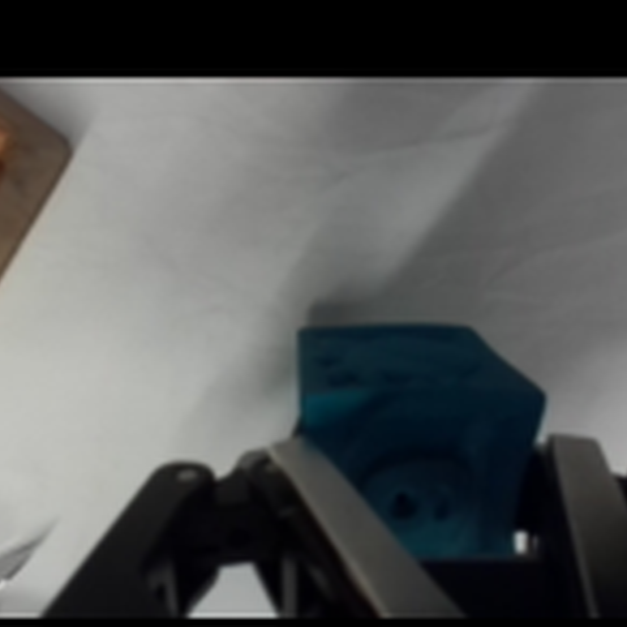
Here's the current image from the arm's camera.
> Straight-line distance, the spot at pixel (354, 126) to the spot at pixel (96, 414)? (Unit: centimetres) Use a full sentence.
The real-world distance between the spot at pixel (354, 126) and the spot at pixel (96, 414) is approximately 14.5cm.
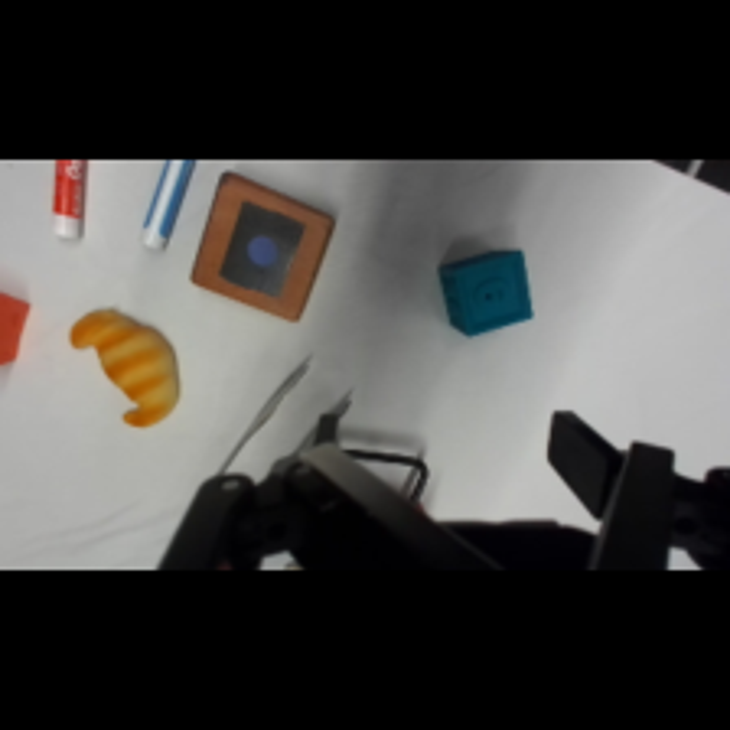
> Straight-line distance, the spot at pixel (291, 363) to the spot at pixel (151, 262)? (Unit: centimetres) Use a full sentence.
The real-world distance between the spot at pixel (291, 363) and the spot at pixel (151, 262) is approximately 14.6cm.
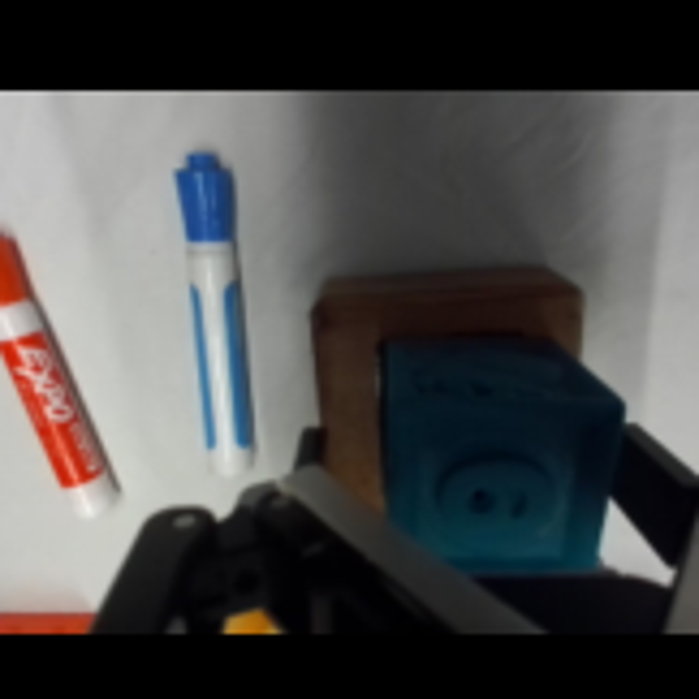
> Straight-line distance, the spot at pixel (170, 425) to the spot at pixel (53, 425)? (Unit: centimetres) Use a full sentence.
The real-world distance between the spot at pixel (170, 425) and the spot at pixel (53, 425) is approximately 4.4cm.
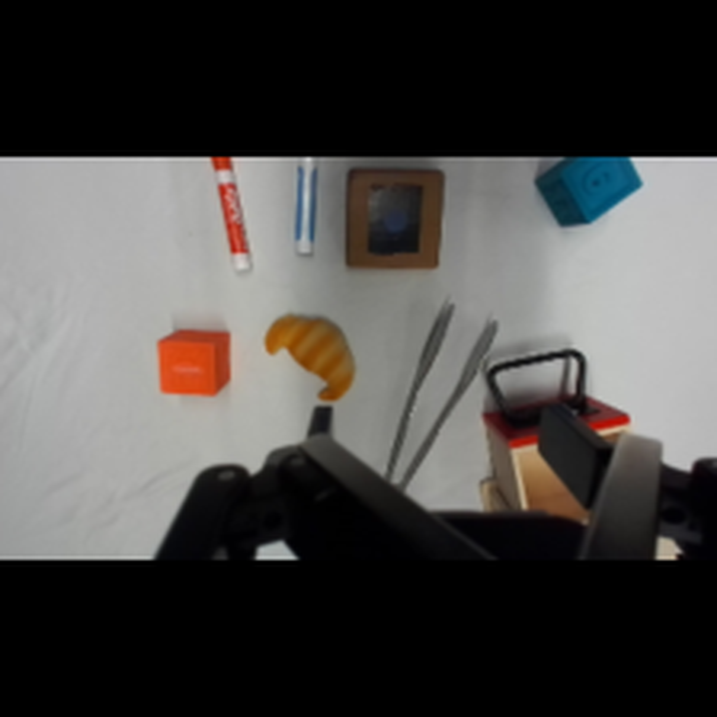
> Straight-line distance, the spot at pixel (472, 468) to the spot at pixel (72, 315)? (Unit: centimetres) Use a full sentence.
The real-world distance between the spot at pixel (472, 468) and the spot at pixel (72, 315) is approximately 49.2cm.
